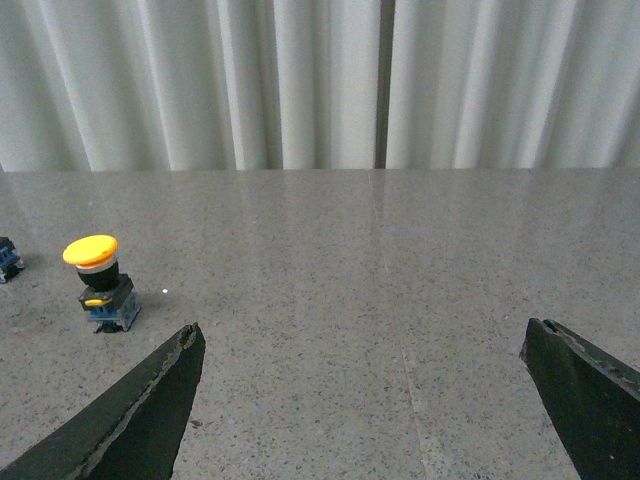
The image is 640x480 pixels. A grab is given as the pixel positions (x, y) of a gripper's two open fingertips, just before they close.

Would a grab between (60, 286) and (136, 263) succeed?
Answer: Yes

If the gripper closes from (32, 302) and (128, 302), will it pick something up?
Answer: No

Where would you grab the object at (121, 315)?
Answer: [[58, 287], [138, 263]]

